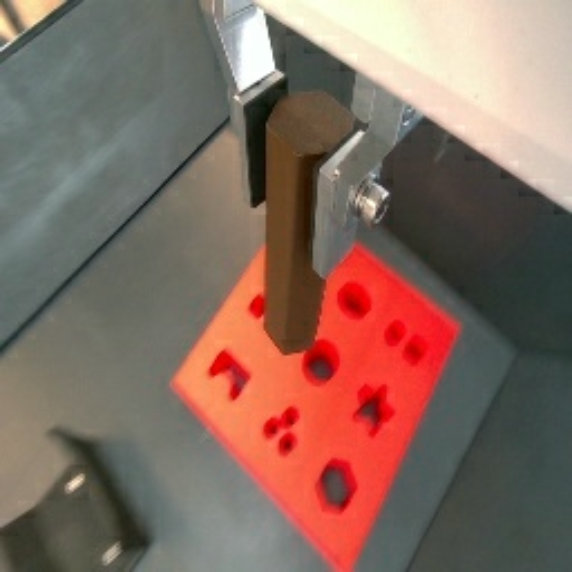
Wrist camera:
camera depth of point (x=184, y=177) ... 545 millimeters.
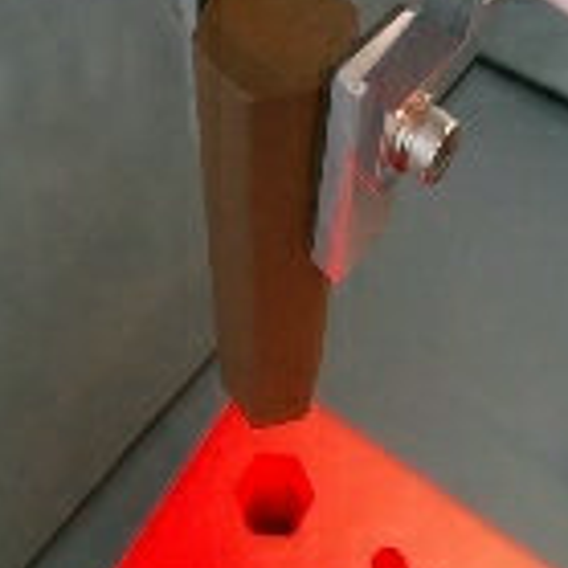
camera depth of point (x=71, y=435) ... 339 millimeters.
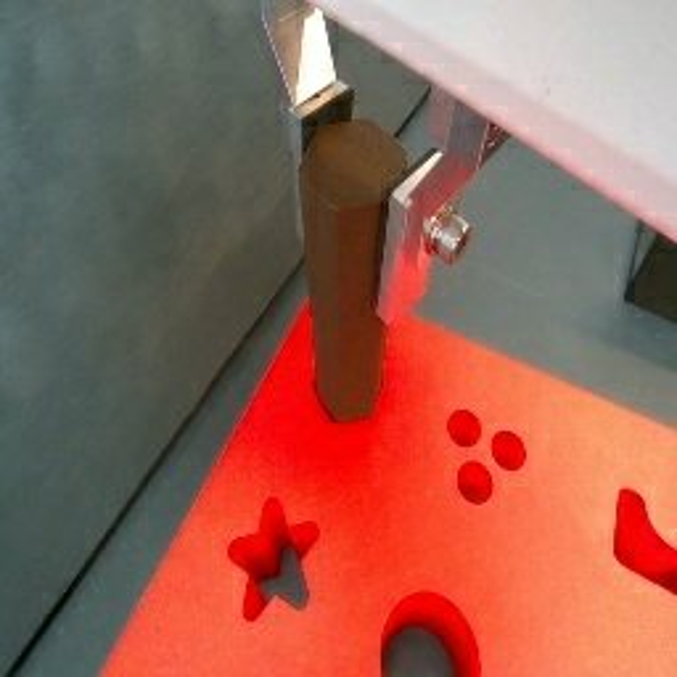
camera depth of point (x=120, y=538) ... 231 millimeters.
